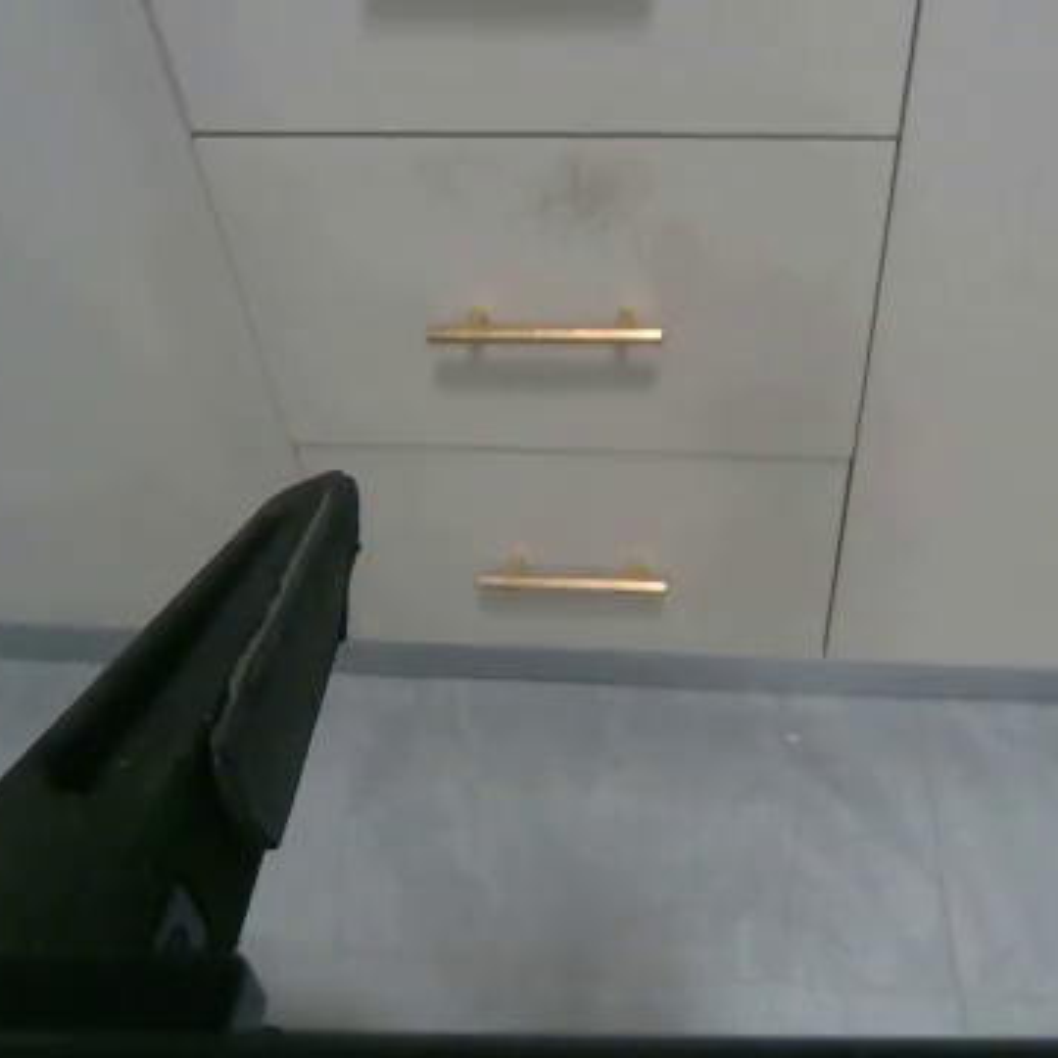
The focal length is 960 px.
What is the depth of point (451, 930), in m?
0.800
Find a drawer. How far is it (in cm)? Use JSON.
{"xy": [398, 233], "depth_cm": 62.8}
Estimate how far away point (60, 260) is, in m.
0.654
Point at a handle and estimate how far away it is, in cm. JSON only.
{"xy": [474, 333], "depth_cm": 66.6}
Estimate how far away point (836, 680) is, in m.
0.935
